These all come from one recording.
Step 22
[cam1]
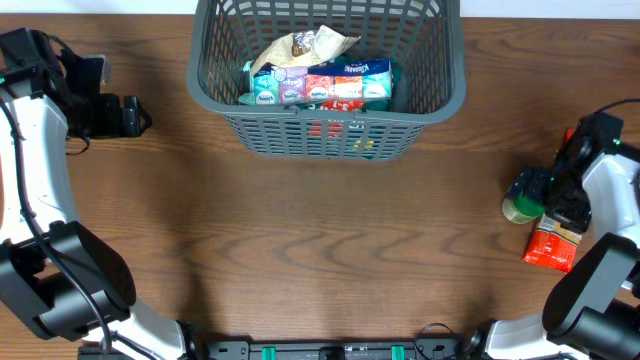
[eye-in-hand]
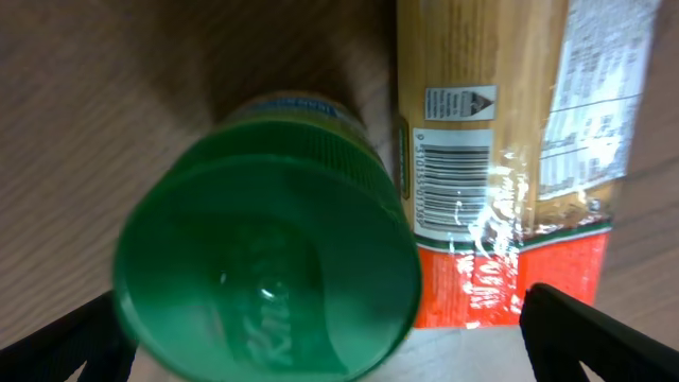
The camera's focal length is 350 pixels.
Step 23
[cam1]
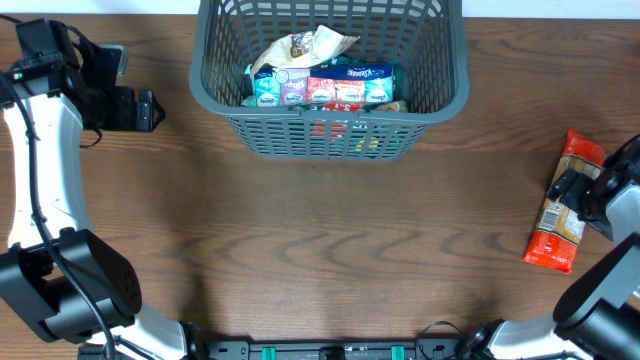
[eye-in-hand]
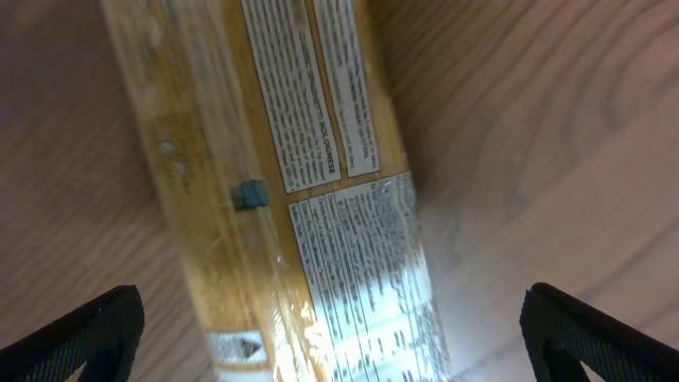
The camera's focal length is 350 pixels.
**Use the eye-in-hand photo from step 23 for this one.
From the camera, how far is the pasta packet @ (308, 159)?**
10.4 cm

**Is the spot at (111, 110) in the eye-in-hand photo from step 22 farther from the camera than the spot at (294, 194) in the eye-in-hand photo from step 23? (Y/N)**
Y

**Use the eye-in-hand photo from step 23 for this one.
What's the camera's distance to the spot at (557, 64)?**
13.9 cm

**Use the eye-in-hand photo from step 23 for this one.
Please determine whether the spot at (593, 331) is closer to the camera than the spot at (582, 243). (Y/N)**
Y

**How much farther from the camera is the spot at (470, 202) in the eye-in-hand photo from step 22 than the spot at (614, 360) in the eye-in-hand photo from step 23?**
6.5 cm

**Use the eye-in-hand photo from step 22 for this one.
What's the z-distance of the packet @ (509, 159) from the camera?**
11.7 cm

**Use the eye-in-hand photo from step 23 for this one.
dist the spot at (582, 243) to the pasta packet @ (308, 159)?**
12.8 cm

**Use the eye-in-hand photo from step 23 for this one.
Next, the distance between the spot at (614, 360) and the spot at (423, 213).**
8.6 cm

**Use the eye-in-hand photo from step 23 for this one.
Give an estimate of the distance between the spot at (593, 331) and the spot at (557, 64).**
11.5 cm

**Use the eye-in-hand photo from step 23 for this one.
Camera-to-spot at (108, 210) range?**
13.5 cm

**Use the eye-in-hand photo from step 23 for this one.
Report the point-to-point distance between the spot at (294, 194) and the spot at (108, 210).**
8.3 cm

